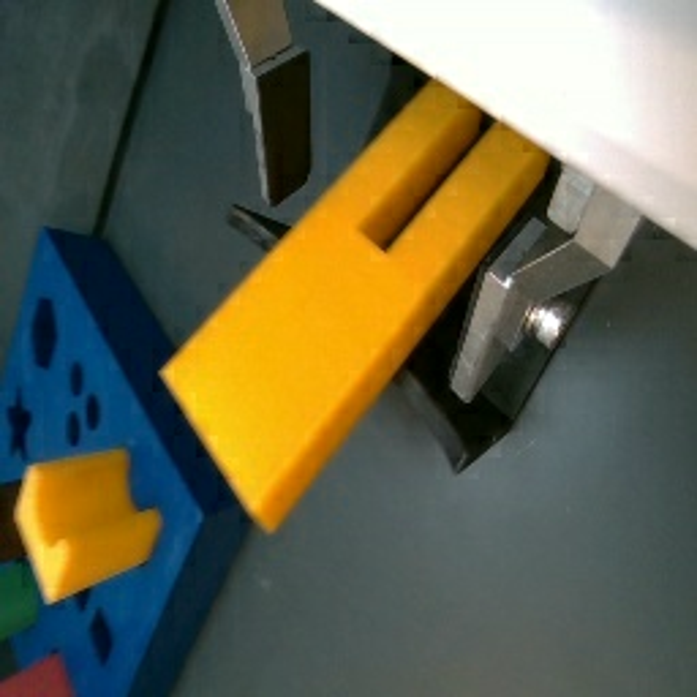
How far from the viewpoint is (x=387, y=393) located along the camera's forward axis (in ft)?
0.727

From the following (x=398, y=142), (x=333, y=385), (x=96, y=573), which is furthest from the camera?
(x=96, y=573)

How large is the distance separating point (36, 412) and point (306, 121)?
287 mm

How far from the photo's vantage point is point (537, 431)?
7.22 inches

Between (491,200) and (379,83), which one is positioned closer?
(491,200)

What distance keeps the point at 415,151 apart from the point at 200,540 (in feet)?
0.611

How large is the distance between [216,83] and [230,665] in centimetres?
29.6

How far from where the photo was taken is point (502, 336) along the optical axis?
12.3cm

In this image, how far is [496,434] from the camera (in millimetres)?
158

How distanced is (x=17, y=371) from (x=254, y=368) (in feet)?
1.011

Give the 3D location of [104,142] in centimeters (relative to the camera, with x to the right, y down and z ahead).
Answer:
(-18.8, -12.5, 33.7)

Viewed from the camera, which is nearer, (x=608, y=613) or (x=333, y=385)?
(x=333, y=385)

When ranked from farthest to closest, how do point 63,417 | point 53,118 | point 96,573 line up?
point 53,118 → point 63,417 → point 96,573

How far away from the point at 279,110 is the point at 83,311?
0.206 m

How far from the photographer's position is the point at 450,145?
0.567 ft

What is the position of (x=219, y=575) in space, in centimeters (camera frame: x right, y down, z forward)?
(-7.9, 10.9, 27.5)

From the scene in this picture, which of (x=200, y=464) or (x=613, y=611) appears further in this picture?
(x=200, y=464)

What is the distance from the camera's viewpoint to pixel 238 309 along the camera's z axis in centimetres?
14.7

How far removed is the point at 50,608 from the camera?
1.020 feet

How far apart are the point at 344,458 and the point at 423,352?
0.266 feet

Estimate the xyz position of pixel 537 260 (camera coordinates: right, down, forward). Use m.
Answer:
(0.049, -0.017, 0.104)

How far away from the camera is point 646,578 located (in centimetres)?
16.3

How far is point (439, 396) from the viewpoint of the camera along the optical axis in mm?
148
